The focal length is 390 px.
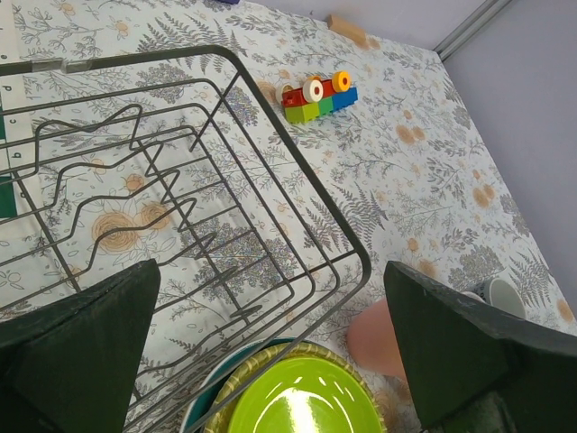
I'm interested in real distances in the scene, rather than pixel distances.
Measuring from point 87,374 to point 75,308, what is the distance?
17 millimetres

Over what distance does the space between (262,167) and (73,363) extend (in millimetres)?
394

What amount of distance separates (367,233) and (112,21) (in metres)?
0.404

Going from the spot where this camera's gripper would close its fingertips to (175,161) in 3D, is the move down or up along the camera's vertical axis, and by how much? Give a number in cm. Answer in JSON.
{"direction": "up", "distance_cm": 7.9}

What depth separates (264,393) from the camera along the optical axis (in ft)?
1.004

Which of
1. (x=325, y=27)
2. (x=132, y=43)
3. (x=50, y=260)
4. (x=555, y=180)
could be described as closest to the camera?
(x=50, y=260)

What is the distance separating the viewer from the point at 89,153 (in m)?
0.363

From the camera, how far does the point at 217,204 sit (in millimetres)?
413

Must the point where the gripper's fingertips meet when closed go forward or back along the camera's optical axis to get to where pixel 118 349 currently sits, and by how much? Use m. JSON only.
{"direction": "back", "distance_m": 0.039}

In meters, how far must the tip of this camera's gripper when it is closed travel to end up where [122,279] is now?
0.054

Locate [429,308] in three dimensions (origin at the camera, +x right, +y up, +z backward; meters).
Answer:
(0.038, -0.025, -0.106)

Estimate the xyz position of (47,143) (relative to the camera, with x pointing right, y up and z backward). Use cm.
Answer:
(-22.2, 6.7, -34.6)

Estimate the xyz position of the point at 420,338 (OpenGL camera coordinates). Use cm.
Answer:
(3.8, -3.5, -11.2)

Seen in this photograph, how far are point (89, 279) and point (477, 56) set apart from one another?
2.794 feet

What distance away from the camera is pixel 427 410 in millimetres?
108

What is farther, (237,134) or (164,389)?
(237,134)

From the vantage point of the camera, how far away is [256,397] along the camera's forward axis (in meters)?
0.301

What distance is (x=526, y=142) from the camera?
0.762 m

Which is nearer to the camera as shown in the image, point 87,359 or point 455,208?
point 87,359

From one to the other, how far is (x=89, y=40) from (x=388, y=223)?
429 millimetres

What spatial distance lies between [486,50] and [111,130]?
30.26 inches

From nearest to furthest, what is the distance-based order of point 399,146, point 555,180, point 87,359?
point 87,359 < point 399,146 < point 555,180

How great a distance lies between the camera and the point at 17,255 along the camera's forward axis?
29.6 cm

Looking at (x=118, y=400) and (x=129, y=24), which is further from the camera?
(x=129, y=24)

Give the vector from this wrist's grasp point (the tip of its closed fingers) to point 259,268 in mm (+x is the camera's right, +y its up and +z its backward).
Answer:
(-23, -34, -257)

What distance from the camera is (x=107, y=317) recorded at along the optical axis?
0.103m

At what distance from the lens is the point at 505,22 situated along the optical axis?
778mm
